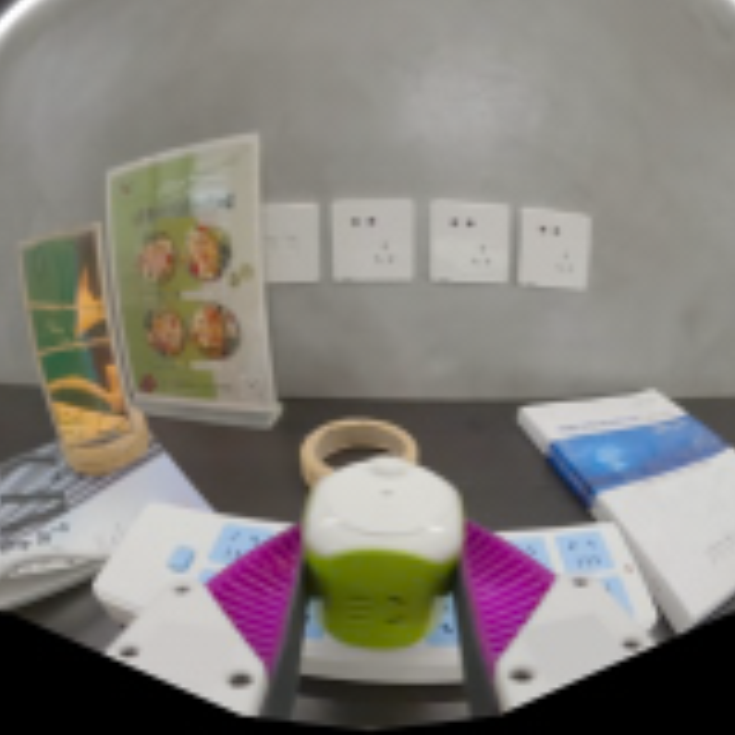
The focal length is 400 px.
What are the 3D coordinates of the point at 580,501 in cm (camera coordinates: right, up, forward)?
(17.7, -11.2, 29.1)

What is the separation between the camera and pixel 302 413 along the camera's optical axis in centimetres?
45.3

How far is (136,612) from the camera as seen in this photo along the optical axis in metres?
0.162

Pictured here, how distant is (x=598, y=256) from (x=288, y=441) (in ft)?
1.315

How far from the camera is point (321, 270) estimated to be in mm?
429

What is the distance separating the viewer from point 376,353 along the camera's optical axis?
18.11 inches

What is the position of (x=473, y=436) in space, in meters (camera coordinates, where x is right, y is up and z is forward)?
(0.109, -0.071, 0.401)

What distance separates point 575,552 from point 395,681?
5.14 inches

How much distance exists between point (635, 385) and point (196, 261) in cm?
55.4

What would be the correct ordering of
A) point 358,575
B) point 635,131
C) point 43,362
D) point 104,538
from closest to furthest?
point 358,575
point 104,538
point 43,362
point 635,131

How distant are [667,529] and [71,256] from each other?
0.527 meters

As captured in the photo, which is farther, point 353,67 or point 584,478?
point 353,67

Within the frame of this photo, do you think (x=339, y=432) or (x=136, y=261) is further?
(x=136, y=261)

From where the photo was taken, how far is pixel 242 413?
0.435m

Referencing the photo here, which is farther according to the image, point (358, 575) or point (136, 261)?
point (136, 261)

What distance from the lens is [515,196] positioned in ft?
1.273

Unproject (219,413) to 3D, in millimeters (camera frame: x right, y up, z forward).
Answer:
(-169, -53, 439)

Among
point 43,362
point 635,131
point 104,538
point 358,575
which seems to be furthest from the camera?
point 635,131

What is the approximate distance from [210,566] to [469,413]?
32.7 cm

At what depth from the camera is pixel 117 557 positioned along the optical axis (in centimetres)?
19.4

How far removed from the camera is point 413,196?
15.64 inches

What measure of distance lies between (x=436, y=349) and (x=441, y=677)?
351 mm

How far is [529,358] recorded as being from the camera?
1.470 feet
